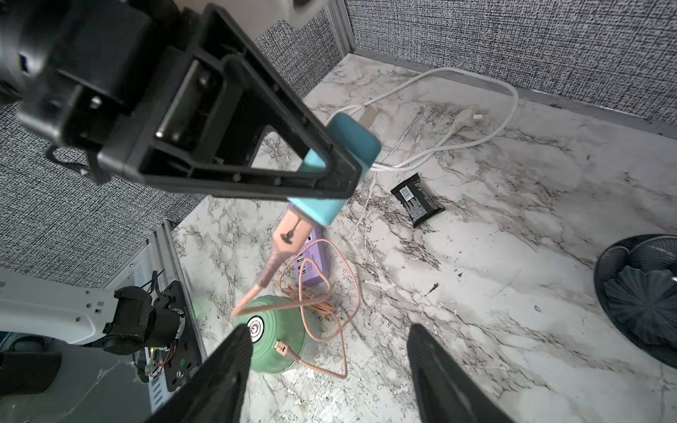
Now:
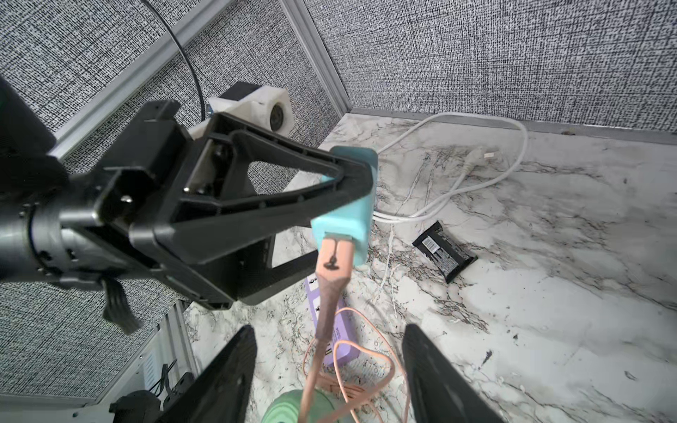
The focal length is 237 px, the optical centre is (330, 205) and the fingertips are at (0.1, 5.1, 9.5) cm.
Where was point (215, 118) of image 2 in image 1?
[209, 19]
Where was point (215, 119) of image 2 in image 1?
[208, 22]
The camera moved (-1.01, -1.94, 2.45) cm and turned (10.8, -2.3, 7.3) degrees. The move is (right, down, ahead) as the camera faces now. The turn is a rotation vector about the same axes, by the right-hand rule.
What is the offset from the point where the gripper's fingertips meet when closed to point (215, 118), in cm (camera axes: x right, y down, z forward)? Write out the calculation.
In image 1: (209, 19)
Lens distortion: small, but non-square pixels can throw off triangulation
Estimated depth ~ 11.8 cm
Right of the camera ~ -5.7 cm
Down from the camera ~ -4.0 cm
Offset = (right, down, depth) - fingertips = (-5.7, -4.0, 11.8) - (0.1, 5.1, 9.5) = (-5.8, -9.1, 2.3) cm
Between the fingers? no
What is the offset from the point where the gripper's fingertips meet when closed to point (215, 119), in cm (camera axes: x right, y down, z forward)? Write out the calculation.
In image 1: (208, 22)
Lens distortion: small, but non-square pixels can throw off triangulation
Estimated depth ~ 11.8 cm
Right of the camera ~ -5.7 cm
Down from the camera ~ -4.0 cm
Offset = (right, down, depth) - fingertips = (-5.7, -4.0, 11.8) - (0.1, 5.1, 9.5) = (-5.8, -9.1, 2.3) cm
Between the fingers? no
